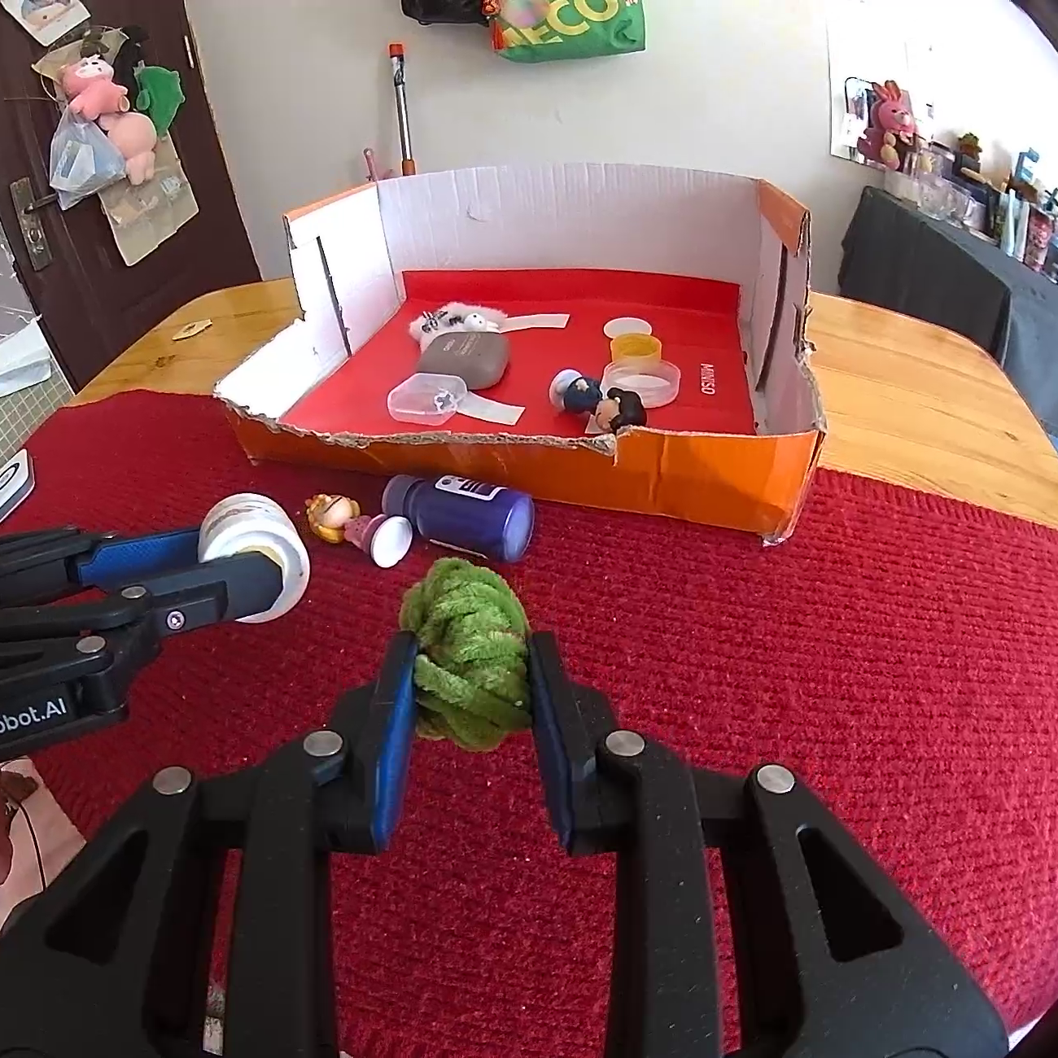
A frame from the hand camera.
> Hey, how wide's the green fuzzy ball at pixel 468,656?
2.5 cm.
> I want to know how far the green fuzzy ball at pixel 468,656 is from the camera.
10.4 cm.
